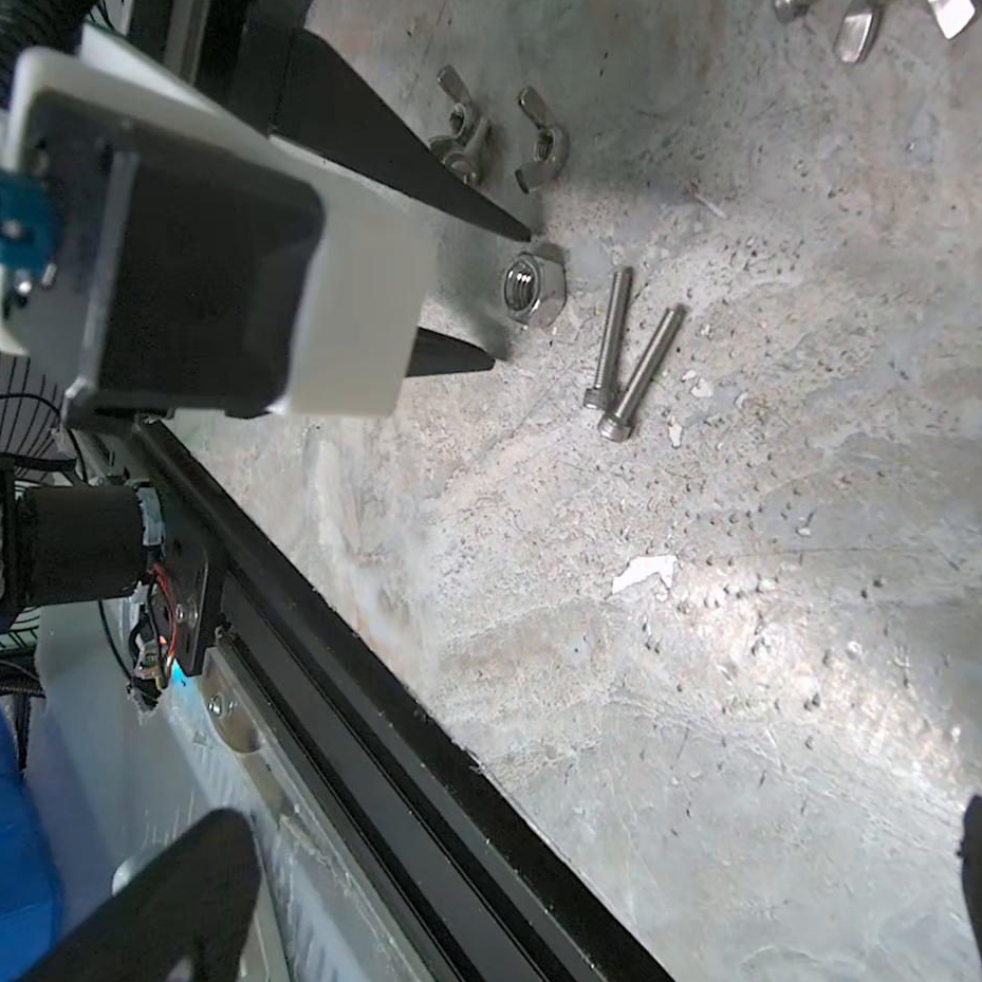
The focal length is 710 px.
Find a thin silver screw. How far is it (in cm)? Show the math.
Pixel: (617, 426)
Edge pixels: (610, 438), (677, 304)
Apparent size = sqrt((677 - 610)**2 + (438 - 304)**2) = 150 px
Real size ~ 3.7 cm
Distance = focal length * real size / apparent size = 710 * 3.7 / 150 = 17.5 cm
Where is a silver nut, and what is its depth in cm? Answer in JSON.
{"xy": [533, 284], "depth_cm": 21.9}
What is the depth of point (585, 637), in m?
0.201
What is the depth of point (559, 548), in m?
0.210
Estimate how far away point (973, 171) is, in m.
0.138
